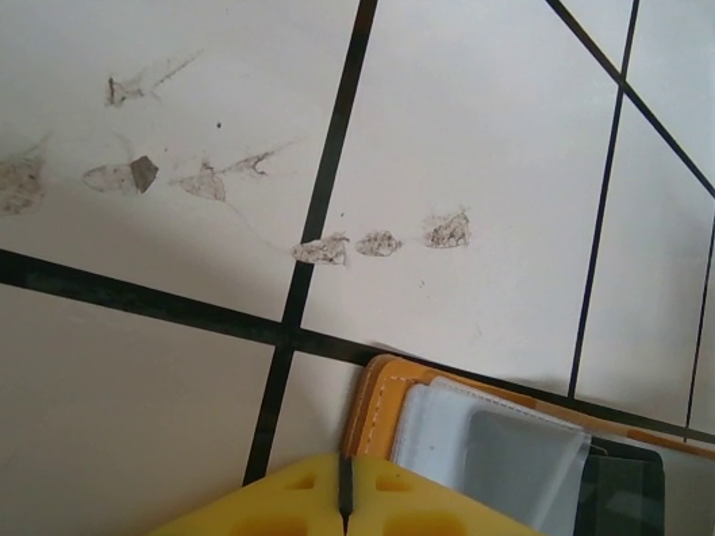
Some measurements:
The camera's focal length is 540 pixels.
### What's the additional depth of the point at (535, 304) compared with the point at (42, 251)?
By about 7.5 cm.

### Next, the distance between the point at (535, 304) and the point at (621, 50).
~8.9 cm

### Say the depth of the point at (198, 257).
About 7.8 cm from the camera.

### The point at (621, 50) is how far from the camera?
It's roughly 16.9 cm from the lens.

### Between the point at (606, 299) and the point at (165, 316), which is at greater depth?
the point at (606, 299)

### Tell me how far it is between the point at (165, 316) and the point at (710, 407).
It comes to 24.7 cm.

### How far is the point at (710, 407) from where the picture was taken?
About 23.4 cm.

